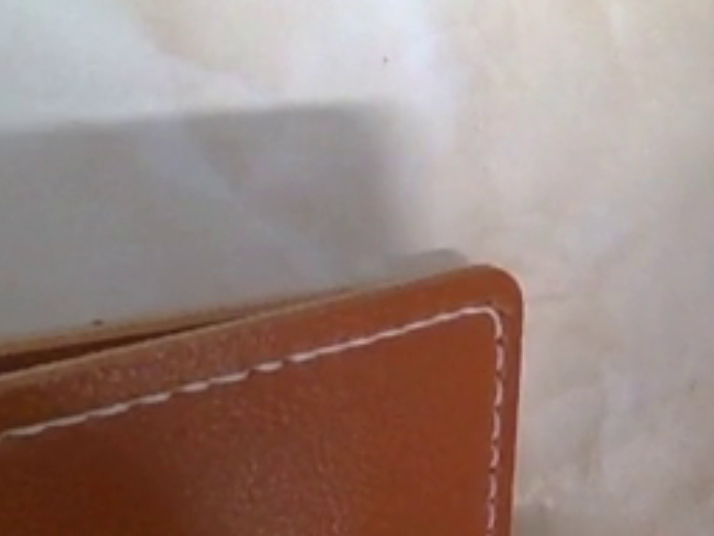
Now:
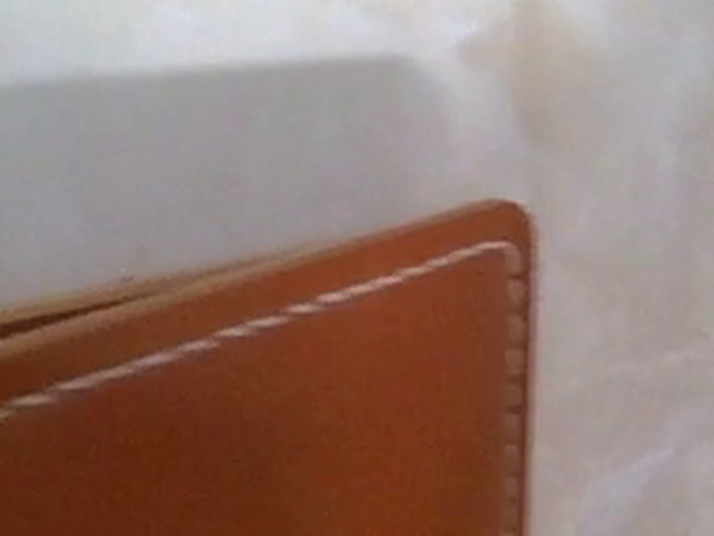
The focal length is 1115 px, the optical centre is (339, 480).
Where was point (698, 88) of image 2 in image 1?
out of view
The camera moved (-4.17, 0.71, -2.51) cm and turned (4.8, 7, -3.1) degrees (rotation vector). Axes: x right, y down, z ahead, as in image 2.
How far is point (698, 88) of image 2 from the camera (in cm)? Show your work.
Match in image 1: out of view, so can't triangulate
Depth: about 13.1 cm
